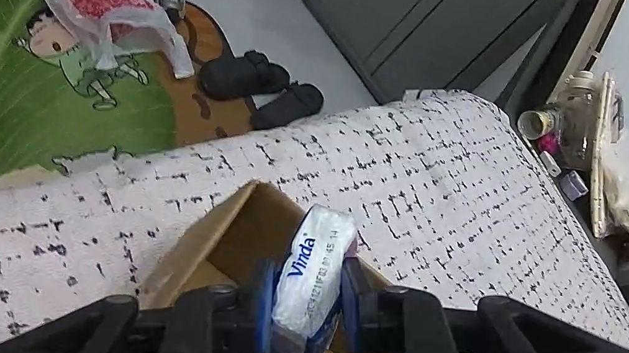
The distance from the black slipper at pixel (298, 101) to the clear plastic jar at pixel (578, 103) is 67 cm.
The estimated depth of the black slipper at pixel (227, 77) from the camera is 106 cm.
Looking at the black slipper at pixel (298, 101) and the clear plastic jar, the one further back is the black slipper.
